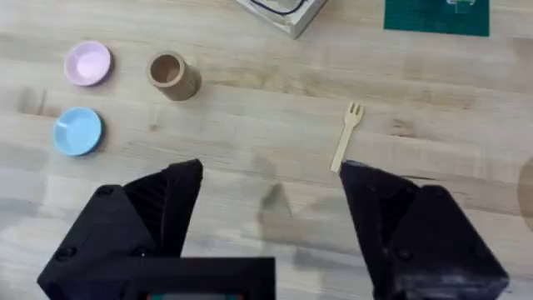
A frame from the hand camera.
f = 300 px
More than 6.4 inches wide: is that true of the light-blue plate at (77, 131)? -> no
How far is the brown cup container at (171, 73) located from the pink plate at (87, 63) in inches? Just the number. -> 6.3
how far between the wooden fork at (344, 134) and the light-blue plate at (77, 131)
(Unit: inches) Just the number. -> 16.6
